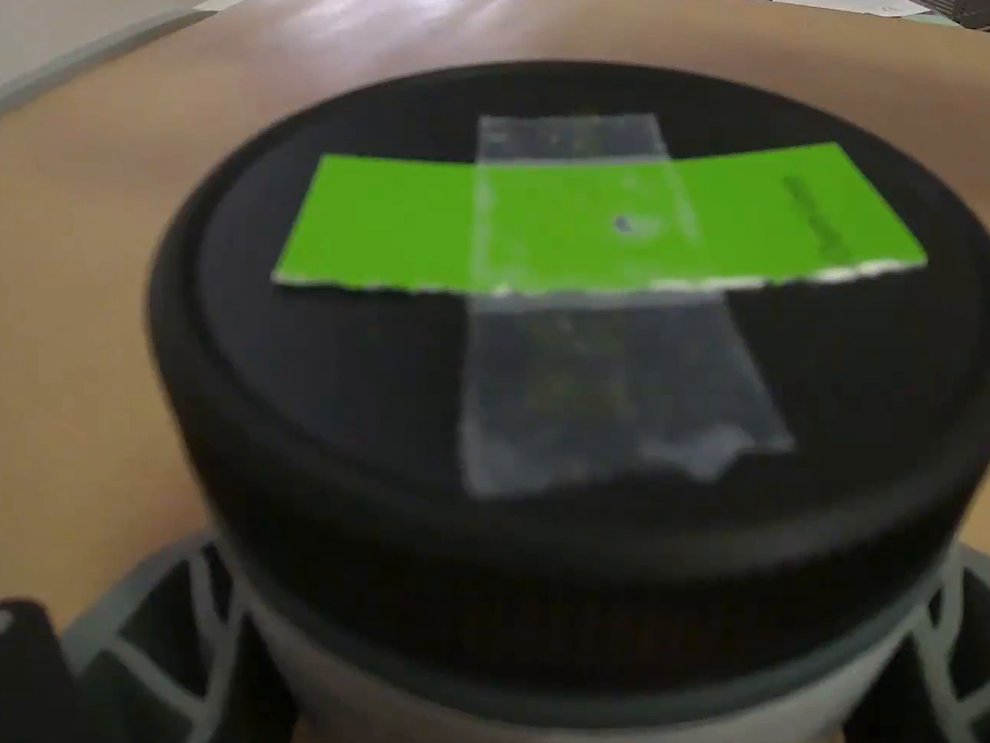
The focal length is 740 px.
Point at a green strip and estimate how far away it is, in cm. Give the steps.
Pixel: (746, 217)
Opposite edges: (292, 228), (895, 214)
Span in pixels = √((895 − 292)² + (228 − 214)²) = 603 px
True span ≈ 5.6 cm
Depth = focal length × true span / span in pixels = 740 × 5.6 / 603 = 6.9 cm
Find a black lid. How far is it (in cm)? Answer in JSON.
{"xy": [313, 396], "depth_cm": 5.0}
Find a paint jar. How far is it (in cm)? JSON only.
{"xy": [583, 559], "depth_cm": 4.3}
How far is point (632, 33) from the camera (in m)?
0.334
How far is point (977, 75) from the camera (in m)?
0.314
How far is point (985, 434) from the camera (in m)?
0.051
